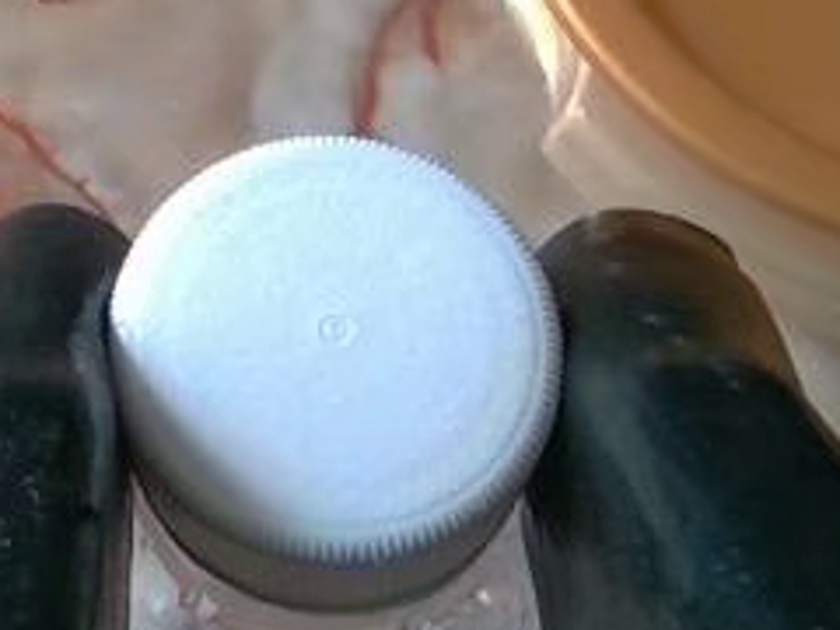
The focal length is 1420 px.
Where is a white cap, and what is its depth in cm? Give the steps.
Pixel: (334, 323)
Edge pixels: (336, 138), (336, 607)
Span in pixels = 607 - 138 = 469 px
Actual span ≈ 3.0 cm
Distance from the camera = focal length · actual span / span in pixels = 1420 · 3.0 / 469 = 9.1 cm
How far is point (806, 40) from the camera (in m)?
0.189
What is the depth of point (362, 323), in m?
0.087
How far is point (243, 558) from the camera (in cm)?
8.2
